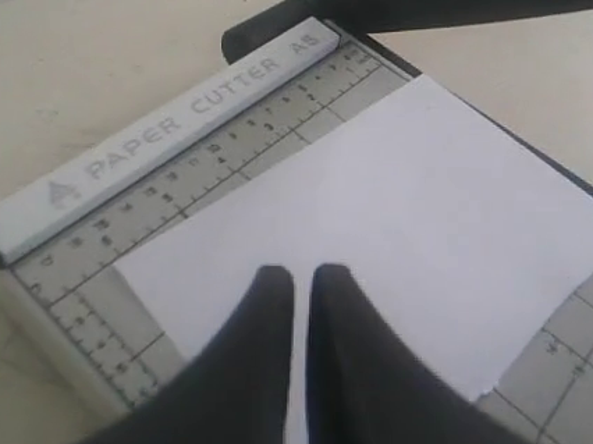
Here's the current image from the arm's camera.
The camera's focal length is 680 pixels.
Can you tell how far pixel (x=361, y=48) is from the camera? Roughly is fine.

31 centimeters

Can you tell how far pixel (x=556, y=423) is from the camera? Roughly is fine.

22 centimeters

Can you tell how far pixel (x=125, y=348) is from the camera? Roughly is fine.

22 centimeters

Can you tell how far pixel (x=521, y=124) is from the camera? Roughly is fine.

33 centimeters

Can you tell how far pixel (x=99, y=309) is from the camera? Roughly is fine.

22 centimeters

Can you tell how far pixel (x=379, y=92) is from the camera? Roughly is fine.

30 centimeters

